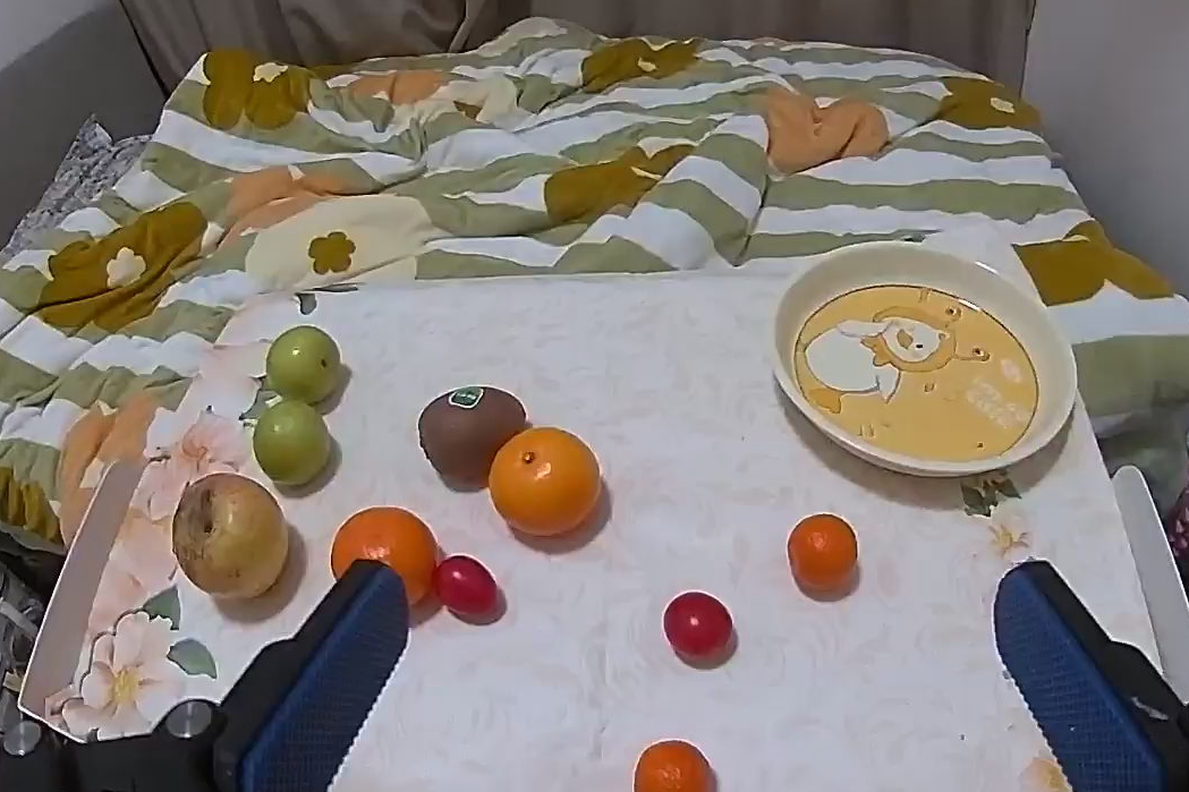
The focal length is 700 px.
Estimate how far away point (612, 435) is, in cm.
41.3
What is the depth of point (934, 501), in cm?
37.4
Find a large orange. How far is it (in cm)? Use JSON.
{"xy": [544, 480], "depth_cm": 34.0}
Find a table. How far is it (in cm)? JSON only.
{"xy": [810, 733], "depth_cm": 28.8}
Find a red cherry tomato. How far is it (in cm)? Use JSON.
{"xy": [467, 586], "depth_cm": 32.2}
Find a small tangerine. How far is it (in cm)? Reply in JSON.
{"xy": [822, 548], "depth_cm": 32.4}
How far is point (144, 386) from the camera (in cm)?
70.3
